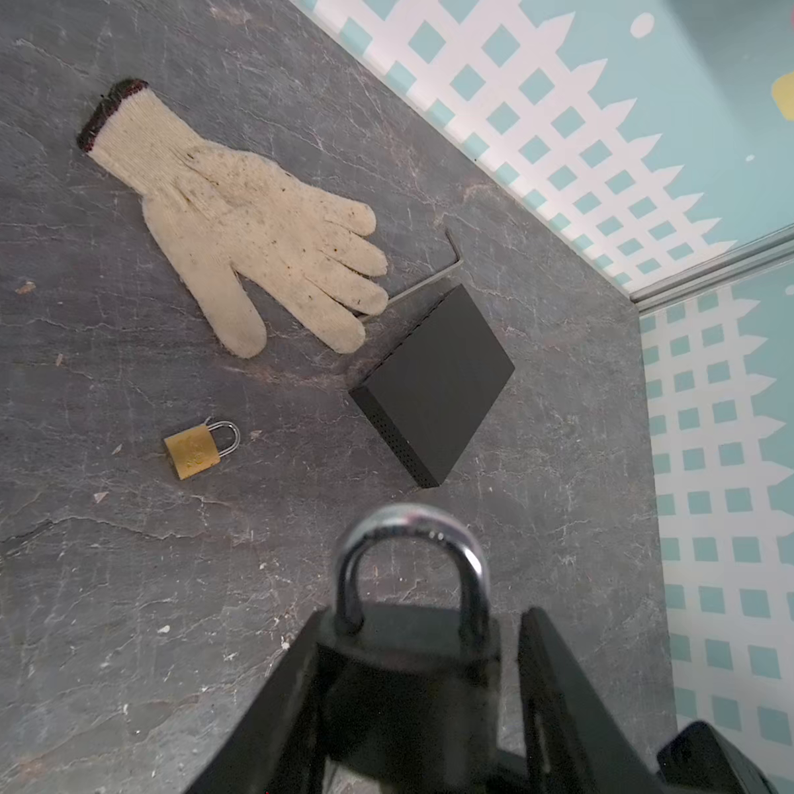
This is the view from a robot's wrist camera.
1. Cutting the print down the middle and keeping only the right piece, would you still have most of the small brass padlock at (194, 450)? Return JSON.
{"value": "no"}
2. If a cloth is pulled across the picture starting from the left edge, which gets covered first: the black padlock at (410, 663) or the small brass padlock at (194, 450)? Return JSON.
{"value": "the small brass padlock"}
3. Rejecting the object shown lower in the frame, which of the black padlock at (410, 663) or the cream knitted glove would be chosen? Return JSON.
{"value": "the cream knitted glove"}
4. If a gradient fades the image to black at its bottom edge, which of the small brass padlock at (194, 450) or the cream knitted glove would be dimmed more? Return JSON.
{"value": "the small brass padlock"}
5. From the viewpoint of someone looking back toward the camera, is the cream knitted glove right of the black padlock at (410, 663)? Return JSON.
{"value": "yes"}
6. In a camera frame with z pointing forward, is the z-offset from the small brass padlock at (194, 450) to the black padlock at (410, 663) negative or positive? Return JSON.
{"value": "negative"}
